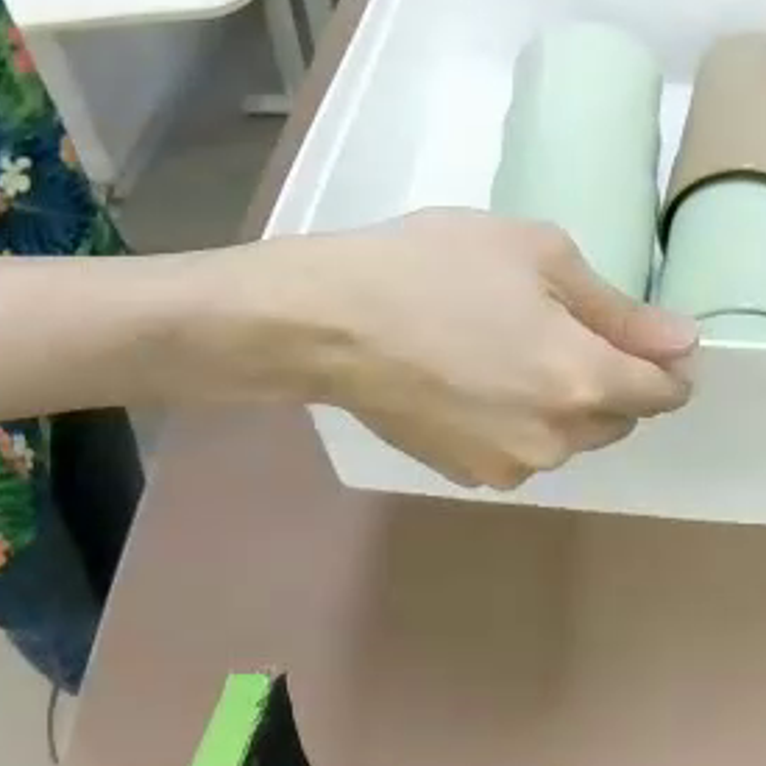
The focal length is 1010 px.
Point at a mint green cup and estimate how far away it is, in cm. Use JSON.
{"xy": [583, 118], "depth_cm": 50.7}
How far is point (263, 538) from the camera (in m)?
0.655
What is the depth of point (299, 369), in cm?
31.8
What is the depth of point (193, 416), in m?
0.720
